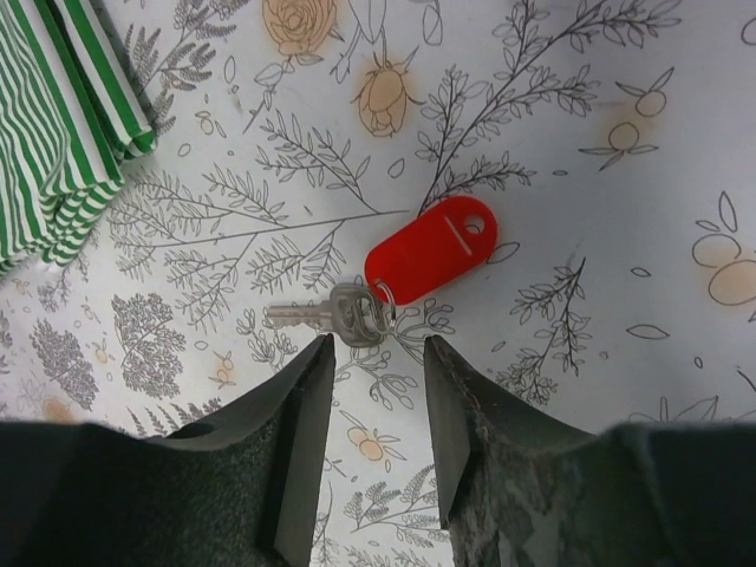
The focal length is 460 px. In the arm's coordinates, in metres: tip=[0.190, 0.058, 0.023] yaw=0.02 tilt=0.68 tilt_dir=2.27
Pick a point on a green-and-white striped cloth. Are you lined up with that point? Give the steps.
Green-and-white striped cloth: at (72, 117)
Where the gripper would land if it went straight down: (402, 326)
Gap right in the picture ~ -0.119 m
Gap up in the picture ~ 0.070 m
Picture right, in the arm's axes = (cos(yaw), sin(yaw)) = (cos(0.02), sin(0.02)) = (1.000, 0.020)
Picture up, in the arm's axes = (-sin(yaw), cos(yaw)) = (-0.020, 1.000)
Move = gap right * picture right + gap up * picture up = -0.119 * (1.000, 0.020) + 0.070 * (-0.020, 1.000) = (-0.120, 0.068) m
Goal = tip + move = (0.190, 0.058) + (-0.120, 0.068) = (0.070, 0.126) m
Distance to move = sqrt((-0.120)**2 + 0.068**2) = 0.138 m
Lined up (within 0.02 m)? 0.138 >= 0.02, so no
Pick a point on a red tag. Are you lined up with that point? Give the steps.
Red tag: at (450, 239)
Where the gripper would land if it went straight down: (402, 326)
Gap right in the picture ~ 0.018 m
Gap up in the picture ~ 0.034 m
Picture right, in the arm's axes = (cos(yaw), sin(yaw)) = (cos(0.02), sin(0.02)) = (1.000, 0.020)
Picture up, in the arm's axes = (-sin(yaw), cos(yaw)) = (-0.020, 1.000)
Move = gap right * picture right + gap up * picture up = 0.018 * (1.000, 0.020) + 0.034 * (-0.020, 1.000) = (0.017, 0.034) m
Goal = tip + move = (0.190, 0.058) + (0.017, 0.034) = (0.207, 0.092) m
Distance to move = sqrt(0.017**2 + 0.034**2) = 0.038 m
Lined up (within 0.02 m)? 0.038 >= 0.02, so no
